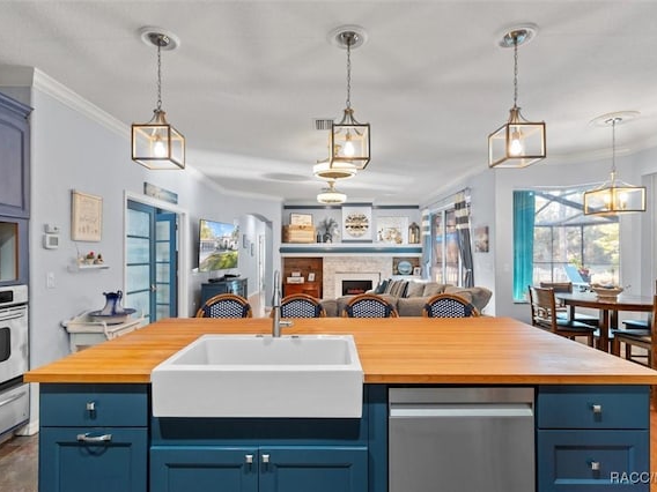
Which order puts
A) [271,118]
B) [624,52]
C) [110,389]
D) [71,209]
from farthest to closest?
1. [271,118]
2. [71,209]
3. [624,52]
4. [110,389]

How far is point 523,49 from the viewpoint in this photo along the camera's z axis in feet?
8.37

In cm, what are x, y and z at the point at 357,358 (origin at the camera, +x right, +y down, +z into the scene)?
(11, 43, 162)

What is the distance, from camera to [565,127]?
14.0ft

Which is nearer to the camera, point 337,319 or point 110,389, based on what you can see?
point 110,389

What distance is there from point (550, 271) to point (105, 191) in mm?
5906

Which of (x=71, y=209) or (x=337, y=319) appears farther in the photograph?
(x=71, y=209)

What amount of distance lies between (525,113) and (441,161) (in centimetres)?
195

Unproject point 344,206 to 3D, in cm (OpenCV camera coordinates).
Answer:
(36, -93, 983)

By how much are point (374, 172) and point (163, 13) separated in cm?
468

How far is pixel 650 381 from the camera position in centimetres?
143

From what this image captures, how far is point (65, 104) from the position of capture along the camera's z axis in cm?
318

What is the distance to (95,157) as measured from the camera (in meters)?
3.58

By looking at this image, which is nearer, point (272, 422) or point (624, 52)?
point (272, 422)

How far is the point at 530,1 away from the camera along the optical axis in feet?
6.84

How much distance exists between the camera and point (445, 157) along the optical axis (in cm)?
555

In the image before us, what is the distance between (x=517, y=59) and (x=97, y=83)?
288 centimetres

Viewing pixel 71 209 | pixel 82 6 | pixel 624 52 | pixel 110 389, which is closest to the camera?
pixel 110 389

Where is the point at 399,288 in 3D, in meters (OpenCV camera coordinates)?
(1.21, 0.72, 7.20)

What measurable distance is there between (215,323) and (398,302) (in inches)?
107

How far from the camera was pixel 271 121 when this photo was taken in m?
3.94

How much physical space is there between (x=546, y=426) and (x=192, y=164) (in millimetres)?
5359

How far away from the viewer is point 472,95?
3325 mm
